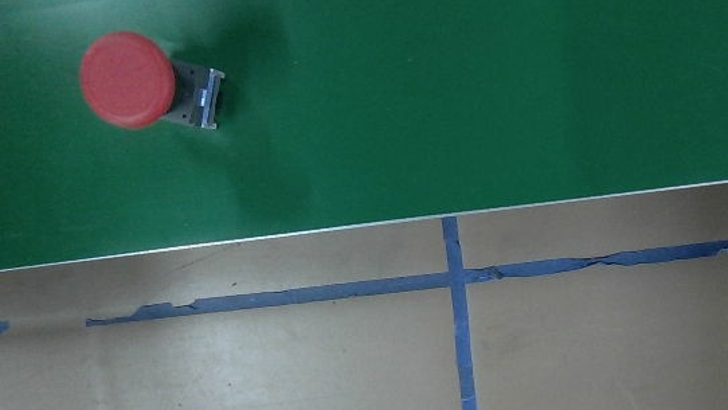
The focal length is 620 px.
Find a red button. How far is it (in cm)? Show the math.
Pixel: (126, 73)
Edge pixels: (128, 32), (128, 127)
Span in pixels = 127 − 32 = 95 px
True span ≈ 4.0 cm
Depth = focal length × true span / span in pixels = 620 × 4.0 / 95 = 26.1 cm
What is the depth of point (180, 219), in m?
0.332
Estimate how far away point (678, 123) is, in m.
0.327
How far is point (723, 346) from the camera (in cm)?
42.5
